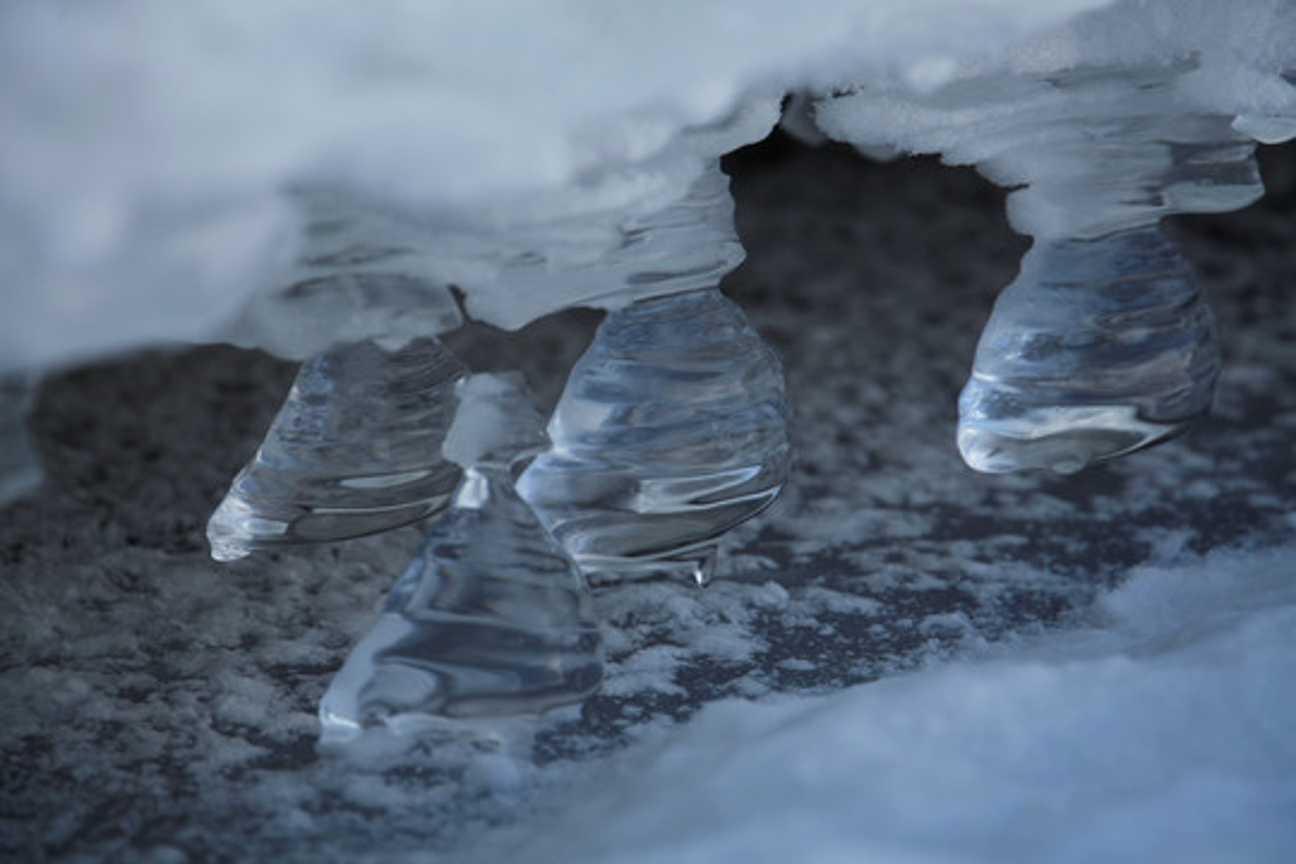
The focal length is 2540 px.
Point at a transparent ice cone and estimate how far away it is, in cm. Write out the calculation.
Pixel: (474, 601)
Endpoints: (435, 726), (531, 409)
Apparent span = √((531 - 435)² + (726 - 409)²) = 331 px
Actual span ≈ 8.0 cm
Distance from the camera = focal length × actual span / apparent span = 2540 × 8.0 / 331 = 61.4 cm
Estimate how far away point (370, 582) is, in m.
0.727
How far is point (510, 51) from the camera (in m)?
0.569
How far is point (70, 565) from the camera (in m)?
0.738
